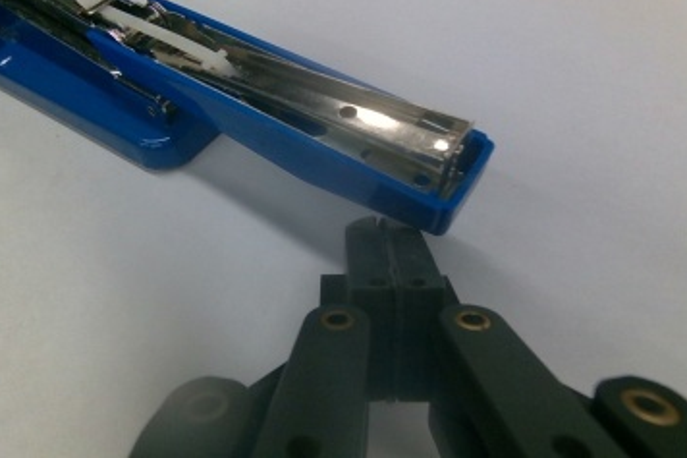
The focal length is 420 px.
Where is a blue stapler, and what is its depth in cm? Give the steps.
Location: (141, 72)
Edge pixels: (174, 167), (230, 27)
Span in pixels = √((230 − 174)² + (167 − 27)²) = 151 px
True span ≈ 4.4 cm
Distance = focal length × true span / span in pixels = 420 × 4.4 / 151 = 12.2 cm
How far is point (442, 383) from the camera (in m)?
0.070
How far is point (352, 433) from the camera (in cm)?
4.7
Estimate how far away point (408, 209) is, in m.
0.091
